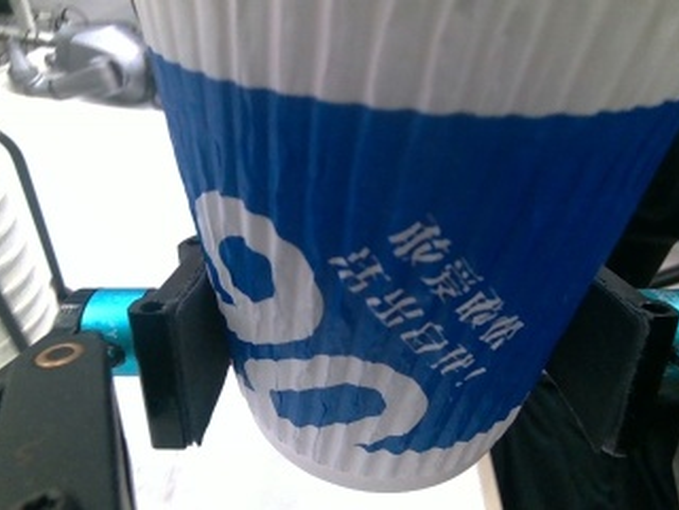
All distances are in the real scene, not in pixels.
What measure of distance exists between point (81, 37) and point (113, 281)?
1884mm

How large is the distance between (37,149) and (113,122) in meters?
0.092

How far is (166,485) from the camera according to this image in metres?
0.231

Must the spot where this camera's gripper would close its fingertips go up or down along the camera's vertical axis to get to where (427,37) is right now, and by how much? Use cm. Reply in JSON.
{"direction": "up", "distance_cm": 2.6}

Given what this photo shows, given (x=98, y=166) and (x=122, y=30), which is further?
(x=122, y=30)

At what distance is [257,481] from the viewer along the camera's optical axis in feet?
0.783

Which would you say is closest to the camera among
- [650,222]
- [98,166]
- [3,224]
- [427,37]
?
[427,37]

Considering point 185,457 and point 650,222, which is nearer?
point 185,457

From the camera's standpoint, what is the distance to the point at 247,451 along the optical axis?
24.9cm

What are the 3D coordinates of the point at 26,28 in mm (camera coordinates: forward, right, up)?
(2261, -1550, 1120)

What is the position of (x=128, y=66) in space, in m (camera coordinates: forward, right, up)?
(1.761, -0.812, 0.723)

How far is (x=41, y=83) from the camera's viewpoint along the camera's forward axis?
1.729 metres

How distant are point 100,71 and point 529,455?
1923mm

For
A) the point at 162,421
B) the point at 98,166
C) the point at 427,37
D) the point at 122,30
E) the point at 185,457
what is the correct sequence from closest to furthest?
the point at 427,37 → the point at 162,421 → the point at 185,457 → the point at 98,166 → the point at 122,30

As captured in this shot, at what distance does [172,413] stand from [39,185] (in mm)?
411

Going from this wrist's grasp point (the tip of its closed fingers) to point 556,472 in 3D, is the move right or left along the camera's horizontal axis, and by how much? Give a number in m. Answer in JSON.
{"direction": "right", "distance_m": 0.157}

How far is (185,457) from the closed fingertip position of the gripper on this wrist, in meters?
0.187

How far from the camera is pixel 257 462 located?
0.808 feet

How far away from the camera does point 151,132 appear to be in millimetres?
505

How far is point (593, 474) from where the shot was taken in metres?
0.347

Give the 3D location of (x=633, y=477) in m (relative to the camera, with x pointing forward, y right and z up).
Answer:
(0.348, 0.224, -0.169)

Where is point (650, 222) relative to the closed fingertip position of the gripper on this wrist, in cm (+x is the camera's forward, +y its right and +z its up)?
(23.1, 22.5, 3.2)

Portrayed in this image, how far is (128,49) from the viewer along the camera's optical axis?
1766mm

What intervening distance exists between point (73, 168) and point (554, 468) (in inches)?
19.26

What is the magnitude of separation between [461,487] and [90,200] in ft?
1.189

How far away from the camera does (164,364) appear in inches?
2.95
